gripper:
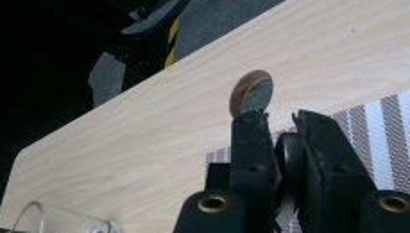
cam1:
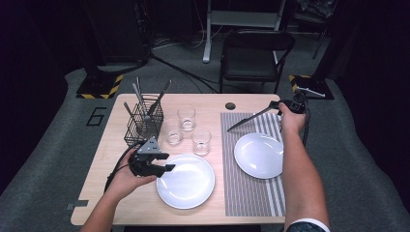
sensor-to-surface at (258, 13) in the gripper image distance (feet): 5
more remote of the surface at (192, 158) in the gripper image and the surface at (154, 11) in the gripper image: surface at (154, 11) in the gripper image
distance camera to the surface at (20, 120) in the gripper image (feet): 5
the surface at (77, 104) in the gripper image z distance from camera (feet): 6
